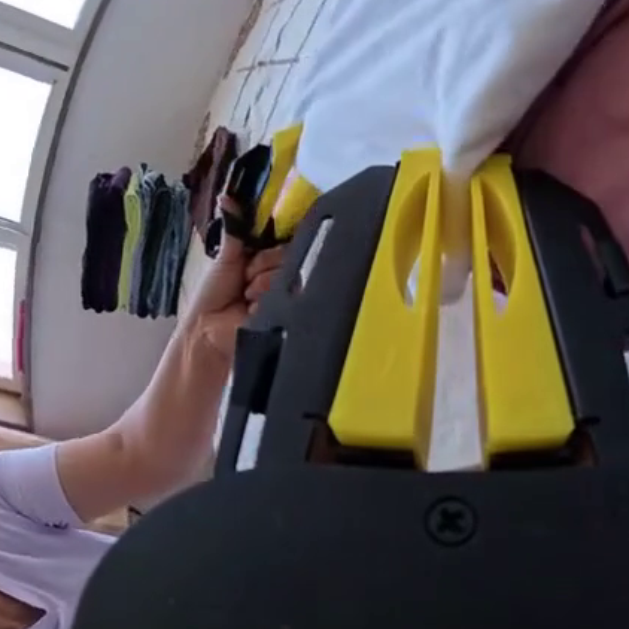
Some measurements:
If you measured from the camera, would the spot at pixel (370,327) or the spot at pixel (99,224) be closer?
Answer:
The spot at pixel (370,327)
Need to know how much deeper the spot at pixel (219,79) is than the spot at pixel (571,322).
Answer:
~1146 millimetres
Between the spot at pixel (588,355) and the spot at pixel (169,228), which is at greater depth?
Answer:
The spot at pixel (169,228)
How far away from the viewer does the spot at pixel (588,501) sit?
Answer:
~45 millimetres
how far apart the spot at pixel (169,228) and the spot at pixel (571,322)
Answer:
~1157 millimetres
